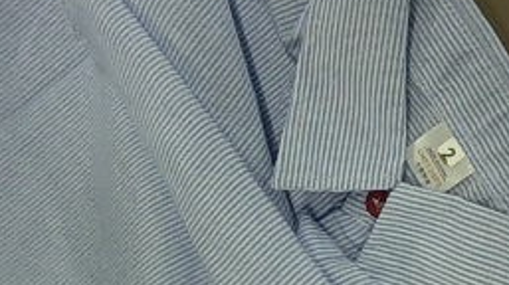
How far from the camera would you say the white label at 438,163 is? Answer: The depth is 38.1 centimeters.
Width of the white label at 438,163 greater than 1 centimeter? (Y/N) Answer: Y
